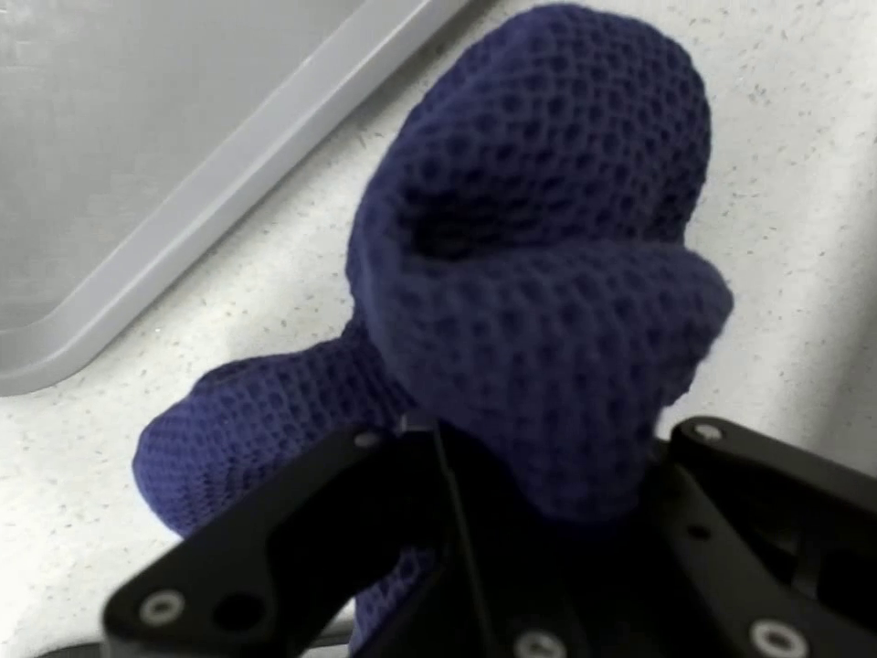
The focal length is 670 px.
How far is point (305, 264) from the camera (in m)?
0.264
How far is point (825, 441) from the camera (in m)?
0.354
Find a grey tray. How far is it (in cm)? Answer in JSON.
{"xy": [36, 144], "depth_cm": 22.8}
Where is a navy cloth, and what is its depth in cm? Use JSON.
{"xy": [544, 309], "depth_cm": 9.6}
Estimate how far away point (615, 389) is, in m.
0.095
